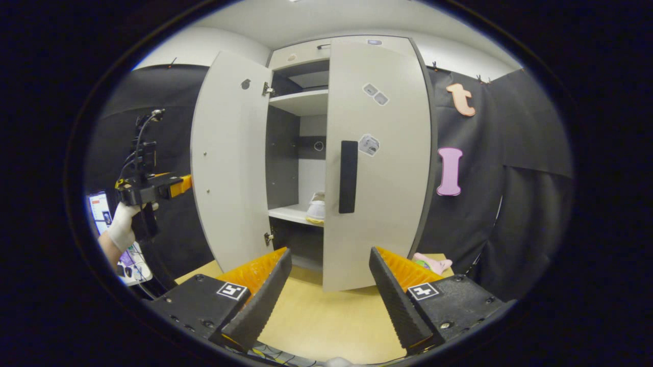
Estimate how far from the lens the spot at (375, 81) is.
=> 293 mm
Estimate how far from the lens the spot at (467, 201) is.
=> 751 mm
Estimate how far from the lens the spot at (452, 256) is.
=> 829 mm
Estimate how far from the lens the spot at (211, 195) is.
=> 319 mm
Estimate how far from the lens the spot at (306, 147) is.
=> 726 mm
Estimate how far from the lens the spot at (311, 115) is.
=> 676 mm
